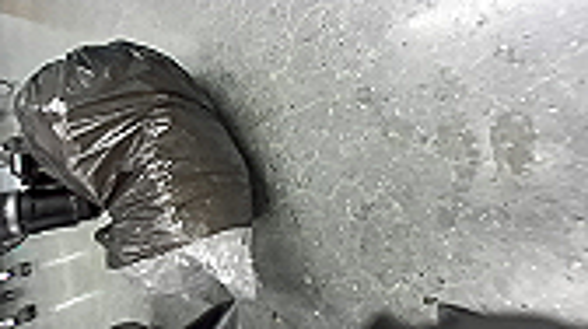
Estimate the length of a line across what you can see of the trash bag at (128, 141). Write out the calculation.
Real size ≈ 21.1 cm
Endpoints: (79, 51), (185, 244)
Size in the image = √((185 − 79)² + (244 − 51)²) = 220 px
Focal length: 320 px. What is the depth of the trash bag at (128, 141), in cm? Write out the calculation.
Distance from the camera = focal length × real size / size in the image = 320 × 21.1 / 220 = 30.7 cm
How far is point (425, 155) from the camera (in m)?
0.280
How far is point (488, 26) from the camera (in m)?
0.246
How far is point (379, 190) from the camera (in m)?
0.308
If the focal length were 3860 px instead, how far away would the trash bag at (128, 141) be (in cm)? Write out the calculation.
Distance from the camera = focal length × real size / size in the image = 3860 × 21.1 / 220 = 370.2 cm
